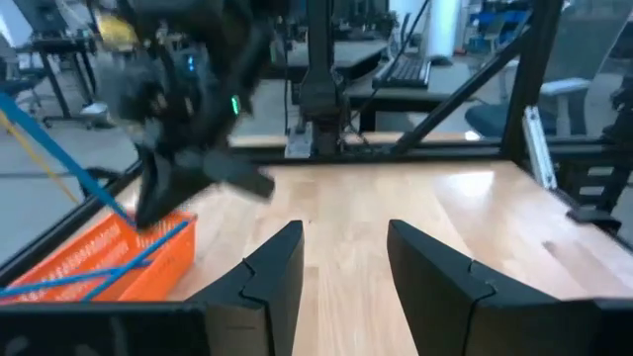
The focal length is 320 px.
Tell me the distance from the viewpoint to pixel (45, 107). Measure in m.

Around 4.172 m

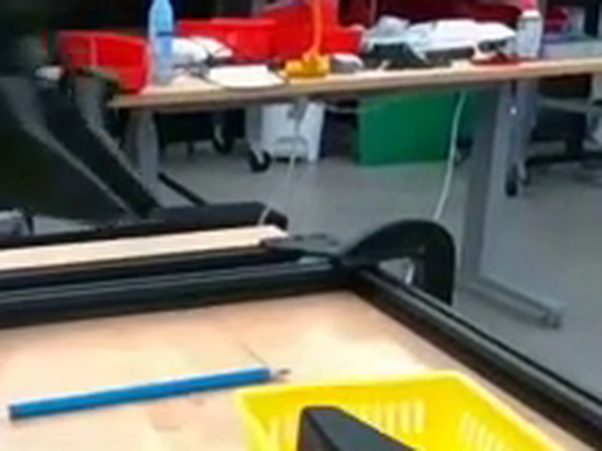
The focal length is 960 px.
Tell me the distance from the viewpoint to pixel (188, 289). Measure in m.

Around 0.706 m

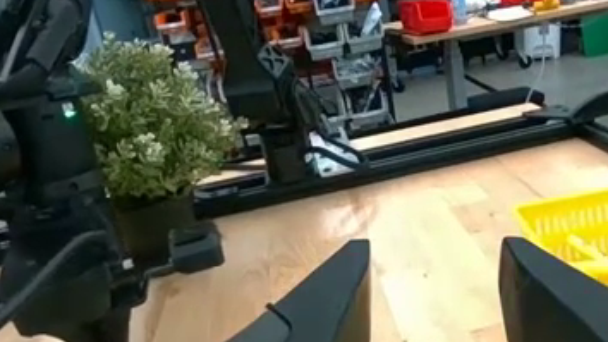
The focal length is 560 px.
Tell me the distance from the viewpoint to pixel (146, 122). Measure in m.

Around 0.487 m

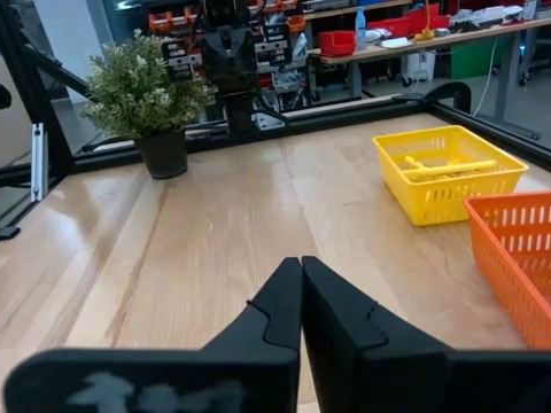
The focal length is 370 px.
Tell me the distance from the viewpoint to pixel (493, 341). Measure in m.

Around 0.259 m

